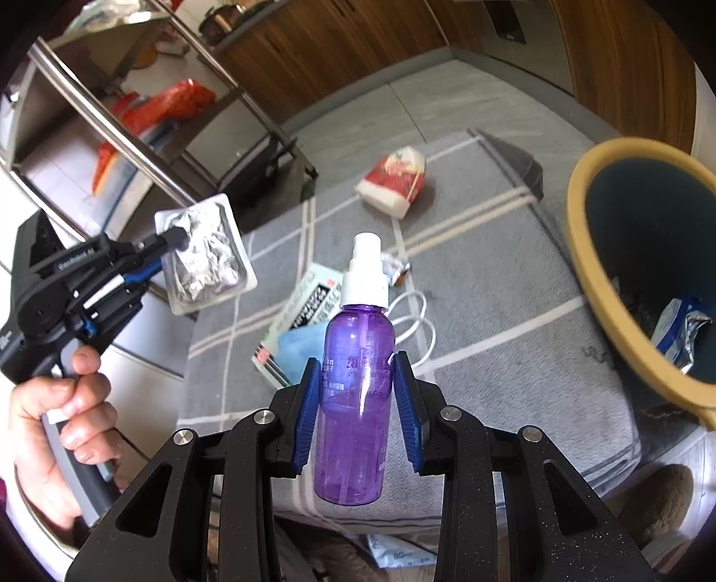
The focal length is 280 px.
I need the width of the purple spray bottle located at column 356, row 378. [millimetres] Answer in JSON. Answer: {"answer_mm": 29}
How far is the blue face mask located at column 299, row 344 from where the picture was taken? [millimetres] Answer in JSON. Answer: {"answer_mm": 208}
